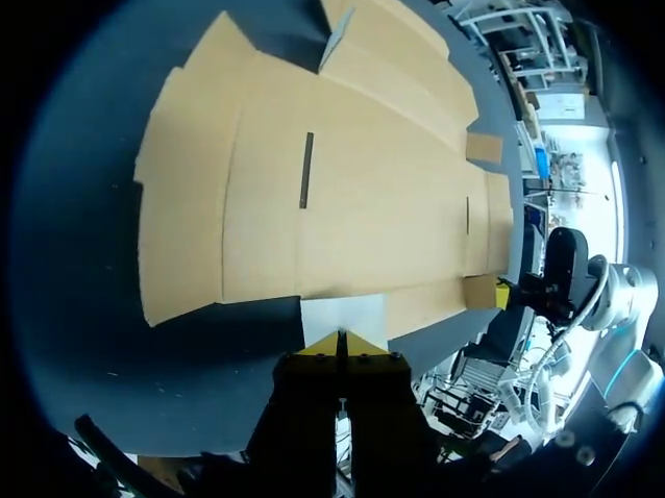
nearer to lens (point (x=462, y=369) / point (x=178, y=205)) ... Point (x=178, y=205)
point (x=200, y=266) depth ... 88mm
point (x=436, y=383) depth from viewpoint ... 1377mm
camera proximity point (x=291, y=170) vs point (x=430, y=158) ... Point (x=291, y=170)
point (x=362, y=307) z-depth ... 122mm
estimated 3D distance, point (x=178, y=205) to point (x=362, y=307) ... 110mm
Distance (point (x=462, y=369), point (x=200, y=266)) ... 1928mm
